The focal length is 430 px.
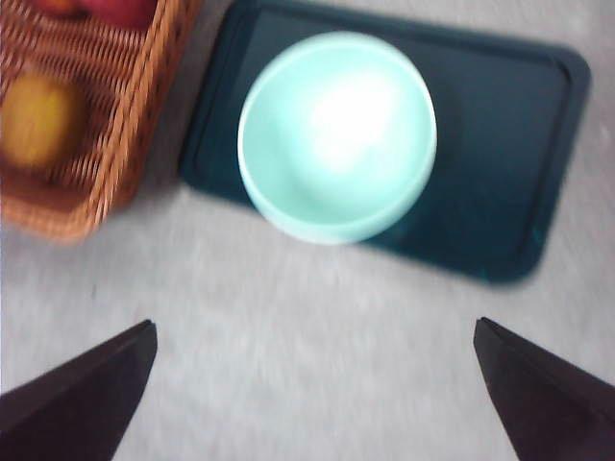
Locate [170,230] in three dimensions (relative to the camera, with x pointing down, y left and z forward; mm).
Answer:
(1, 114, 341)

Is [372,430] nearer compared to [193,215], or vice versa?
[372,430]

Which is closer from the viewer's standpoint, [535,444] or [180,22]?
[535,444]

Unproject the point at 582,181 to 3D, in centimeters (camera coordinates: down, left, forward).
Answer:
(-3.1, -17.3, 28.1)

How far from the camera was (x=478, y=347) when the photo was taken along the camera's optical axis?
12.1 centimetres

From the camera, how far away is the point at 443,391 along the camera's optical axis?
285mm

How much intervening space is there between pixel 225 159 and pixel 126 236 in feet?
0.34

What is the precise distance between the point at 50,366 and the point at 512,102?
401mm

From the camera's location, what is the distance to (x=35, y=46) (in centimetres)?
37.6

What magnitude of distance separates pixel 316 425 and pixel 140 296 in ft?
0.54

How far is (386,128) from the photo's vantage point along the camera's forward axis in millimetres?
297

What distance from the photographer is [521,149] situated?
288 mm

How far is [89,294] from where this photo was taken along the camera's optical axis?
350 millimetres

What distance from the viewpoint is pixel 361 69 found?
0.28 meters

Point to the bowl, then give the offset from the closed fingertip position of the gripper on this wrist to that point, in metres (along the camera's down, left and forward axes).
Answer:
(336, 134), offset (-0.098, -0.015, 0.190)

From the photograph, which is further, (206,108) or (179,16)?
(206,108)

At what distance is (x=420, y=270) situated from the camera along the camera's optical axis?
11.70 inches

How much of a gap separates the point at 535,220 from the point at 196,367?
25.7cm
